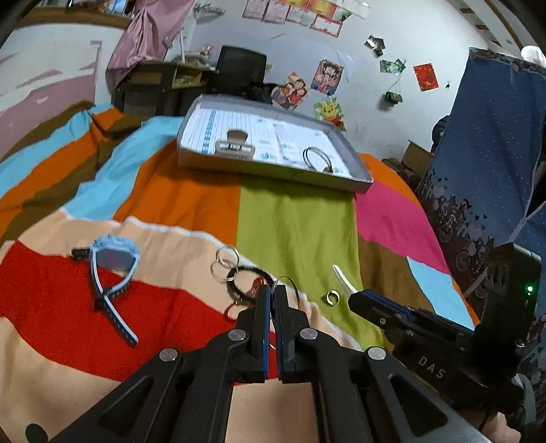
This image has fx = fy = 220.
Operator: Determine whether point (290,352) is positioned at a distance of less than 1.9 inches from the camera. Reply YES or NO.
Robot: NO
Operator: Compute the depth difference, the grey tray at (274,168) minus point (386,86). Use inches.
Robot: -58.4
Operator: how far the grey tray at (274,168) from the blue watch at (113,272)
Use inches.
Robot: 10.0
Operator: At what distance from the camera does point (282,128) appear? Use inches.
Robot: 18.6
